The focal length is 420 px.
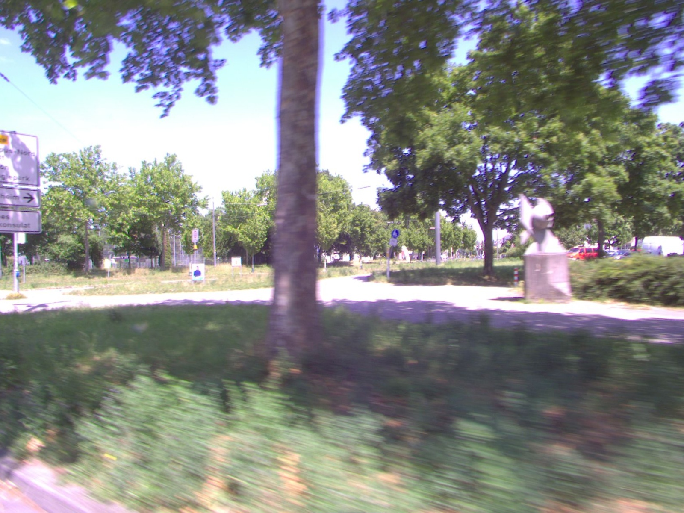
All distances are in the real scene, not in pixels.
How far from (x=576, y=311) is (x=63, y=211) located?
50797 millimetres

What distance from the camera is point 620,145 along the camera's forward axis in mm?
5679

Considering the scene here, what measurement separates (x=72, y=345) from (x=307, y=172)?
5159mm

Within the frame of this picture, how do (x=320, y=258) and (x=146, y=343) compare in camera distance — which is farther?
(x=146, y=343)

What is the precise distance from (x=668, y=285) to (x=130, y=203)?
52.6 m

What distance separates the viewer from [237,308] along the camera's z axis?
12.9 meters

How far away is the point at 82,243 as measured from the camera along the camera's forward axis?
5191cm

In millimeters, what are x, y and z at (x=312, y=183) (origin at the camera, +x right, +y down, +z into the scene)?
(-338, -816, 4899)

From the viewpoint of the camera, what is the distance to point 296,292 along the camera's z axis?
4.76 m

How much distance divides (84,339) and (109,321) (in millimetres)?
3188

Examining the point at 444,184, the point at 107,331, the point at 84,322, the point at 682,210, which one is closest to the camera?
the point at 107,331

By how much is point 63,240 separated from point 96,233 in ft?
12.8

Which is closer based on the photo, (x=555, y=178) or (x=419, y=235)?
(x=555, y=178)

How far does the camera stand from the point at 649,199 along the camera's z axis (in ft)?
85.1

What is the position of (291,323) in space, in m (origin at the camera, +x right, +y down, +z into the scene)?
(-0.57, 0.73, 4.75)

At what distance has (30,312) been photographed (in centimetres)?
1290

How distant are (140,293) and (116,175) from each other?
31.9 metres

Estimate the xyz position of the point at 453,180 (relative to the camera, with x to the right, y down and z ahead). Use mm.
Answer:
(5252, -3426, 19665)

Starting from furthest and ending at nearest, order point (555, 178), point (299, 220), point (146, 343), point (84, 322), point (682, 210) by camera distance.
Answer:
point (682, 210) > point (555, 178) > point (84, 322) > point (146, 343) > point (299, 220)

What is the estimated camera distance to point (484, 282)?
73.2 feet

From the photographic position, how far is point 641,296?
11.5 meters

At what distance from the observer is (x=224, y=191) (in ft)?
194

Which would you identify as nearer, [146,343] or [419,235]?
[146,343]
